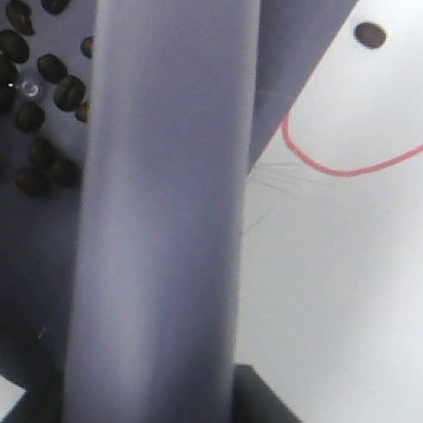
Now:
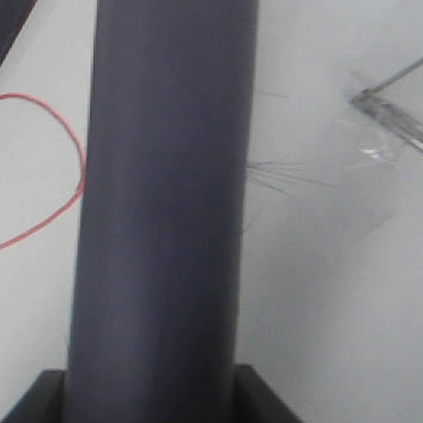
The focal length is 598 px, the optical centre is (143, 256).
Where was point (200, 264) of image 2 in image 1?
moved
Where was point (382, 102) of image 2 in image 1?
out of view
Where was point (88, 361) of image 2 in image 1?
moved
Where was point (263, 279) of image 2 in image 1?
out of view
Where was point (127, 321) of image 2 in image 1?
moved
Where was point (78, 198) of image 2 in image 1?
out of view
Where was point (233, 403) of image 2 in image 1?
on the gripper
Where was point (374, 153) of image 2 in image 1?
out of view
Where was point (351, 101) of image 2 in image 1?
out of view
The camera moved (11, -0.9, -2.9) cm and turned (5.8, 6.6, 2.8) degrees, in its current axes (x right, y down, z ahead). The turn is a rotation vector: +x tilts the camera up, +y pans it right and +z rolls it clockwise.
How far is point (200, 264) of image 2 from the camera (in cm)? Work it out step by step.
Match in image 1: it moved, so can't triangulate
Depth ≈ 9.8 cm
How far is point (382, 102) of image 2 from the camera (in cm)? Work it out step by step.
Match in image 1: out of view, so can't triangulate
Depth ≈ 25.5 cm
